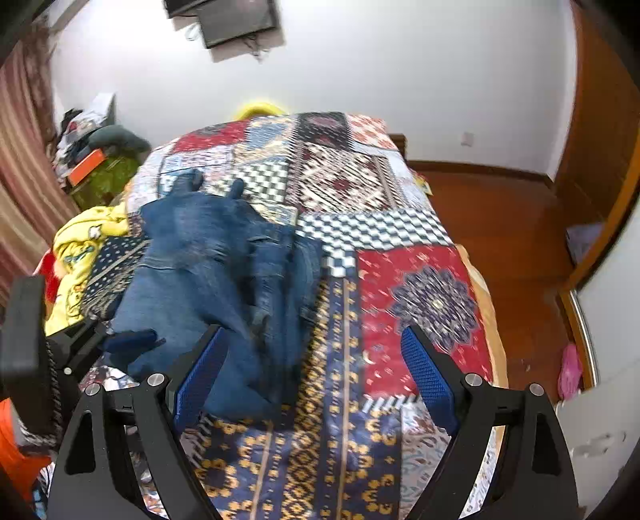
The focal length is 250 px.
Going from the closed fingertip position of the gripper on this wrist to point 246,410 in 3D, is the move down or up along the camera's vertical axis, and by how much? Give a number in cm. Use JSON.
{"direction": "down", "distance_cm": 8.1}

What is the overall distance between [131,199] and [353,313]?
651 millimetres

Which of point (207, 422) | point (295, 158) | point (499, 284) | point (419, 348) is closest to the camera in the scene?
point (419, 348)

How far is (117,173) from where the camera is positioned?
1180mm

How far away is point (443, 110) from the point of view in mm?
1083

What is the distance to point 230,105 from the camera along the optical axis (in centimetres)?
116.9

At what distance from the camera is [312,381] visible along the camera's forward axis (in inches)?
9.29

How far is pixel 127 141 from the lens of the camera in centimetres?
114.3

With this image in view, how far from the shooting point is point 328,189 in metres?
0.472

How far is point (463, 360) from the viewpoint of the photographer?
0.211 meters

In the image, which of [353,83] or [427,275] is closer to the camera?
[427,275]

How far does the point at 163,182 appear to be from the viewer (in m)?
0.552

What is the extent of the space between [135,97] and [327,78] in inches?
49.15

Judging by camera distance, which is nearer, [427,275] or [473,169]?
[427,275]

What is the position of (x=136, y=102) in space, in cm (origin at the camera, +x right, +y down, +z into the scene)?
(-117.1, -108.0, 105.5)

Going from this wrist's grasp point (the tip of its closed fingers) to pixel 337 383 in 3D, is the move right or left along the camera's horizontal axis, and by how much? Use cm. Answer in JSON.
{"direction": "right", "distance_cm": 2.5}

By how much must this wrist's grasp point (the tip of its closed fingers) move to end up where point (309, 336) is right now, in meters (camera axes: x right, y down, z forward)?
(-0.003, 0.042, 0.131)

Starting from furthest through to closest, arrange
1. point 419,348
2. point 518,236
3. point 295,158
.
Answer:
1. point 518,236
2. point 295,158
3. point 419,348

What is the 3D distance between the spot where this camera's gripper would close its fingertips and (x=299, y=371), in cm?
12.6

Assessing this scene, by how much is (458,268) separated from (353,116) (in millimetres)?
588

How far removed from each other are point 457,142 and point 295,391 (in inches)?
64.72

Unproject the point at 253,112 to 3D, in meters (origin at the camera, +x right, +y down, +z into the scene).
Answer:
(-0.337, -0.867, 1.191)

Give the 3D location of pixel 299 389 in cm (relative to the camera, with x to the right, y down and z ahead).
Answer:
(-1.3, 12.9, 23.1)

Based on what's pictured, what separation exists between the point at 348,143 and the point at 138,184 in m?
0.587

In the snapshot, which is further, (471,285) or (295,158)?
(295,158)

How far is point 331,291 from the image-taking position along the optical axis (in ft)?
1.002

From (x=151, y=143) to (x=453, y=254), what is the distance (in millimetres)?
1876
